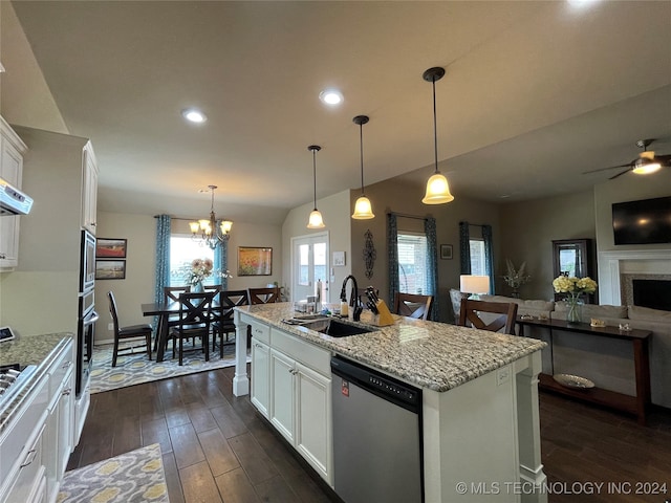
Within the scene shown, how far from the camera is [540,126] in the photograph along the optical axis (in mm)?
2576

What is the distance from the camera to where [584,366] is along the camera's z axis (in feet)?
9.72

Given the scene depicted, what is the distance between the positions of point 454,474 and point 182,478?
178 centimetres

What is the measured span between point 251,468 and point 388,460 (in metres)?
1.22

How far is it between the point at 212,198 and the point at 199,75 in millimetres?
3839

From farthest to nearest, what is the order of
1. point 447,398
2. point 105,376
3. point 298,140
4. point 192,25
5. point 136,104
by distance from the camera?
point 105,376 → point 298,140 → point 136,104 → point 192,25 → point 447,398

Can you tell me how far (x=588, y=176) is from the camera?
5.11m

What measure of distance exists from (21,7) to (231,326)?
395 centimetres

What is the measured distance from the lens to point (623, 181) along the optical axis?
17.1 feet

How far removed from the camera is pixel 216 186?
4617mm

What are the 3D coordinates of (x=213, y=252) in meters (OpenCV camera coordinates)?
(-2.63, 0.01, 6.28)

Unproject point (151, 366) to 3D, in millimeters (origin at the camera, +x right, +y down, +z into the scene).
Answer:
(-2543, 1586, 4023)

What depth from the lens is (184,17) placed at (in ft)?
4.79

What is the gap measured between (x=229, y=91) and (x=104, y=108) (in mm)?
1093

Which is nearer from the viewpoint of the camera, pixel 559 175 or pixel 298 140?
pixel 298 140

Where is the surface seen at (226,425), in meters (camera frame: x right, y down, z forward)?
(-0.95, 1.54, 2.56)

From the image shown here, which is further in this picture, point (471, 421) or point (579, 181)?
point (579, 181)

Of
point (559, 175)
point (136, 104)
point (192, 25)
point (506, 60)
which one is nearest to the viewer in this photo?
point (192, 25)

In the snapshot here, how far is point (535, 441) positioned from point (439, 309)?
4621mm

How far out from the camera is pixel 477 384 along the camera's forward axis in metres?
1.30

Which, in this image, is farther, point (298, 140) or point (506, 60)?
point (298, 140)

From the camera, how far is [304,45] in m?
1.67

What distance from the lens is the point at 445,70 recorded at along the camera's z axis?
1.88 meters
